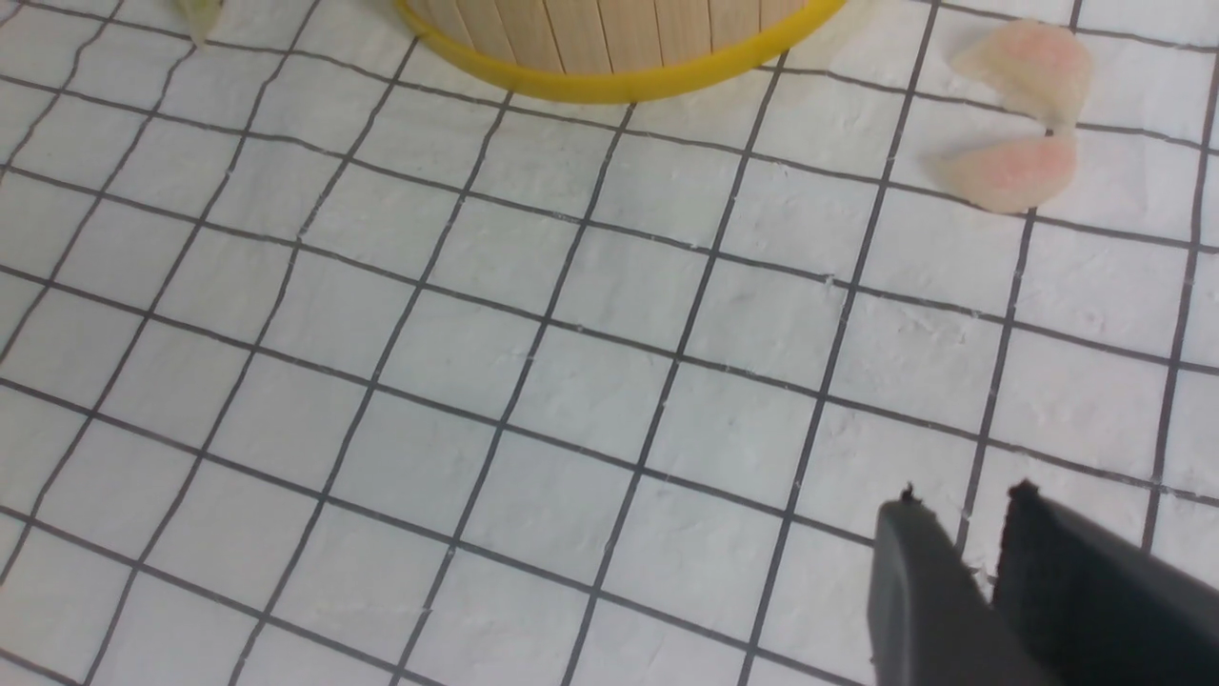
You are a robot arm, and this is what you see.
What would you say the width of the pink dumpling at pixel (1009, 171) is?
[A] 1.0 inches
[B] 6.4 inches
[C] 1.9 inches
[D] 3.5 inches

A

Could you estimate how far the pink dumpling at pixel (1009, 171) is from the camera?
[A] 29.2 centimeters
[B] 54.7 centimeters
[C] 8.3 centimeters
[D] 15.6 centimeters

A

